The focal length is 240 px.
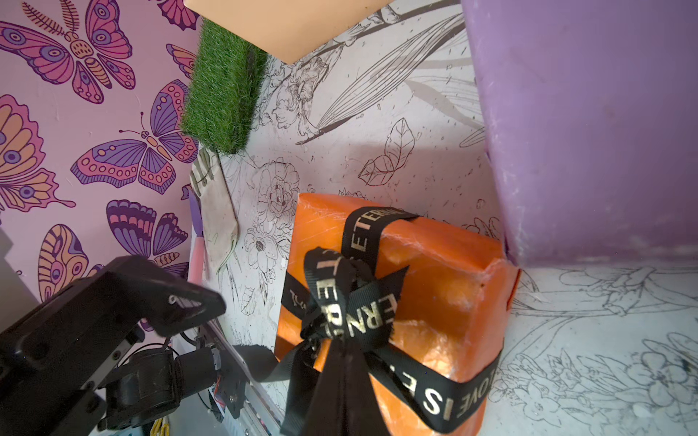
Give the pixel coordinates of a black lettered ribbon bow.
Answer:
(348, 302)

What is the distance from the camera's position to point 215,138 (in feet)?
1.424

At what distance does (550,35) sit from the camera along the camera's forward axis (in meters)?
0.088

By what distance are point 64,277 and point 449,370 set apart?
76.1 cm

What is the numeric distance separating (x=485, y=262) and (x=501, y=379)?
0.359 feet

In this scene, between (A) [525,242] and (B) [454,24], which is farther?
(B) [454,24]

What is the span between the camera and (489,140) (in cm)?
10.4

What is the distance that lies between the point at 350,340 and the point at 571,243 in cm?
8.2

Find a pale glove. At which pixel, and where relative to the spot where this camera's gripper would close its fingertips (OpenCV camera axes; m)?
(216, 212), offset (-0.249, -0.053, 0.385)

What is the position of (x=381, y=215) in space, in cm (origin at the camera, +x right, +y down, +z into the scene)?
(2.3, 0.1, 14.4)

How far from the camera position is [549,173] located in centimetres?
8.7

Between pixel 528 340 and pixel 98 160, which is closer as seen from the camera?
pixel 528 340

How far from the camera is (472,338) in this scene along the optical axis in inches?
4.02

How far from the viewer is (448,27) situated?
0.191 meters

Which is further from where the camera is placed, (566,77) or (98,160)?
(98,160)

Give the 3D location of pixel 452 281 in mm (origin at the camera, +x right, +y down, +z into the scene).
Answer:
(47, 27, 105)

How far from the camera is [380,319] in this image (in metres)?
0.109

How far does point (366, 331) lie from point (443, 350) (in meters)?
0.034

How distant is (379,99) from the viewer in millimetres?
233
